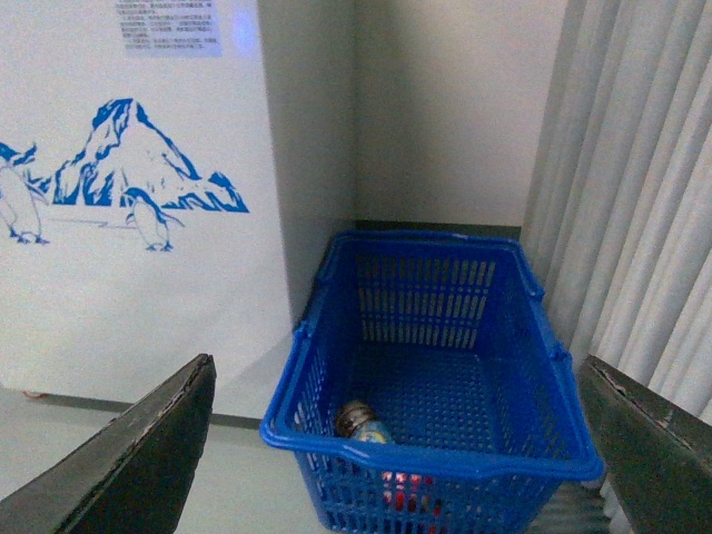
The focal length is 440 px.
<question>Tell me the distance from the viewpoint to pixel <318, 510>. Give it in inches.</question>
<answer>23.4 inches.</answer>
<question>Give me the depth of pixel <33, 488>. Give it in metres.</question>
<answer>About 0.063 metres from the camera.</answer>
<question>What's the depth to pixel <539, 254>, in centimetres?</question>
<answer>Somewhere near 81.6 centimetres.</answer>
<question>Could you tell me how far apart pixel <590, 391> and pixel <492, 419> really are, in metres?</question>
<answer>Close to 0.728 metres.</answer>
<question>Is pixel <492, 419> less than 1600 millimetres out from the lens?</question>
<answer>Yes</answer>
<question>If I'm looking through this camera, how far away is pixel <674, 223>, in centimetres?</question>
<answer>Roughly 44.8 centimetres from the viewpoint.</answer>
